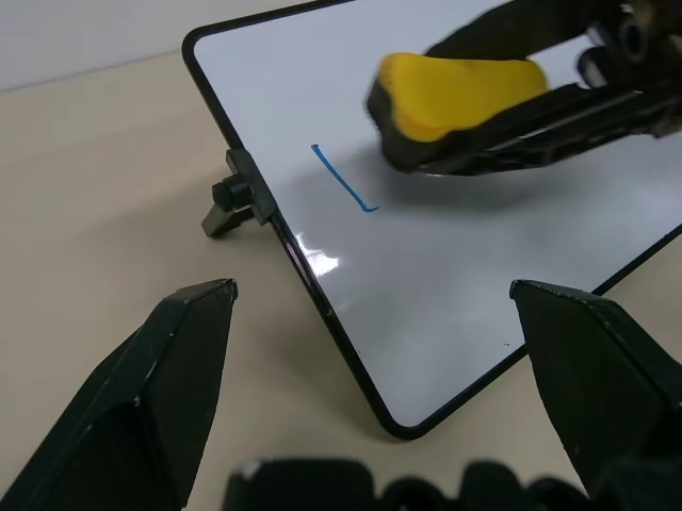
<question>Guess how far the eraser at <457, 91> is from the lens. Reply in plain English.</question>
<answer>Measured from the camera, the eraser at <457, 91> is 0.134 metres away.</answer>
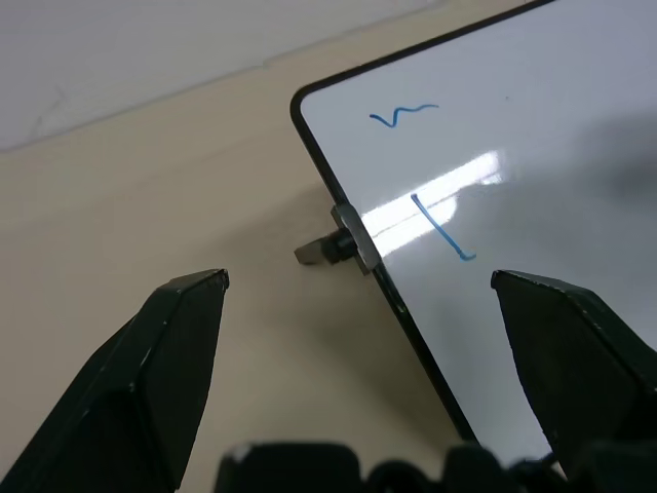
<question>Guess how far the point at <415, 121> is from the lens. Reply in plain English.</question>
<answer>Measured from the camera, the point at <415, 121> is 0.198 metres away.</answer>
